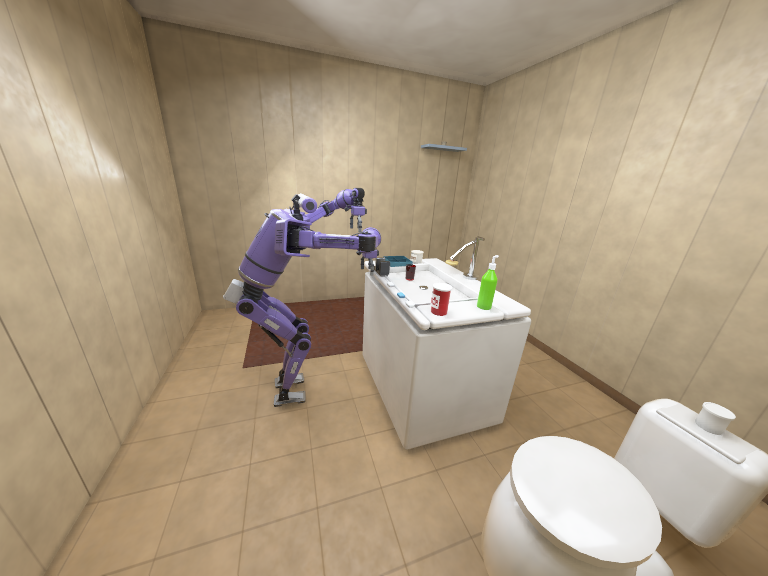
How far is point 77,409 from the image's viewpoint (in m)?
1.259

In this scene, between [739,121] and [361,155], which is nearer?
[739,121]

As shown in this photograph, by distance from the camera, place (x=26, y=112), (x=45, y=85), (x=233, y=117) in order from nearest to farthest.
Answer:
1. (x=26, y=112)
2. (x=45, y=85)
3. (x=233, y=117)

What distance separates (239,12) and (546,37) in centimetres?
230.2

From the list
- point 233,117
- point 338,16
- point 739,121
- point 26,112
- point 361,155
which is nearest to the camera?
point 26,112

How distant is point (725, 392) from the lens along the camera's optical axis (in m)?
1.560

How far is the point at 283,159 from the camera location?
9.201 ft

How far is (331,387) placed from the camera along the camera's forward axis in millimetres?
2063

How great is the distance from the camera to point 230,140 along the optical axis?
8.560ft

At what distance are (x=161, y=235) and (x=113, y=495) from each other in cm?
176.1

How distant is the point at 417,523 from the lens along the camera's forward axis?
127.2 centimetres

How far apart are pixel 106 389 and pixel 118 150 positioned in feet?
4.711

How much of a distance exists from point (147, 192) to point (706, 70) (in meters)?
3.644

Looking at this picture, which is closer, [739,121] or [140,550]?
[140,550]

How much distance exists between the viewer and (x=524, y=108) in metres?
2.702

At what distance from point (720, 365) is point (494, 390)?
1269 millimetres

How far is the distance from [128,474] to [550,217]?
3.431 meters

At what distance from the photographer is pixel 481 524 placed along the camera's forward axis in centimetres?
128.2

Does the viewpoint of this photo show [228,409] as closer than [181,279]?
Yes

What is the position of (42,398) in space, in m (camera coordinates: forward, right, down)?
(1.091, -1.355, 0.438)

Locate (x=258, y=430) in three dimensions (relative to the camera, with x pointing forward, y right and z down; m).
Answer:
(1.683, -0.768, 0.872)

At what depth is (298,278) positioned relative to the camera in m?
3.299

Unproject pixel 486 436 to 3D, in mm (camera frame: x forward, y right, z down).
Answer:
(1735, 647, 937)
